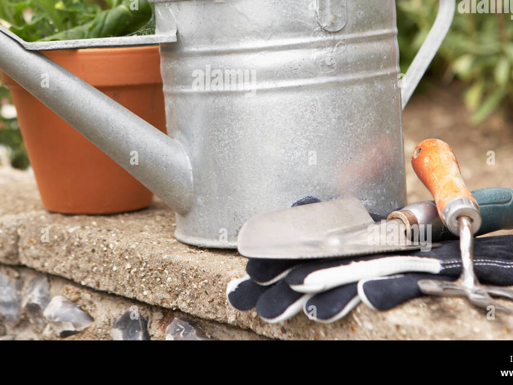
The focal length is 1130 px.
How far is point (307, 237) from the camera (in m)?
0.93
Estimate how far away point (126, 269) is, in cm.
109.0
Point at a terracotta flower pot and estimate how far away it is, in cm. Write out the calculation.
Pixel: (76, 154)
Edge pixels: (60, 211), (122, 47)
Size in the image = sqrt((122 - 60)^2 + (211 - 47)^2) = 175 px
Real size: about 18.4 cm
Distance = focal length * real size / size in the image = 1130 * 18.4 / 175 = 118.8 cm
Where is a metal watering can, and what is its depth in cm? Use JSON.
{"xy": [233, 71], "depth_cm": 101.3}
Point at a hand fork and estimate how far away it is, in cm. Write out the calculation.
Pixel: (460, 224)
Edge pixels: (424, 140), (495, 310)
Size in the image = sqrt((495 - 424)^2 + (310 - 140)^2) = 184 px
Real size: about 15.1 cm
Distance = focal length * real size / size in the image = 1130 * 15.1 / 184 = 92.7 cm
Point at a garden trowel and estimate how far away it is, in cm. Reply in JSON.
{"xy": [365, 231], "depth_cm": 95.4}
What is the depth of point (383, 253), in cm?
93.8
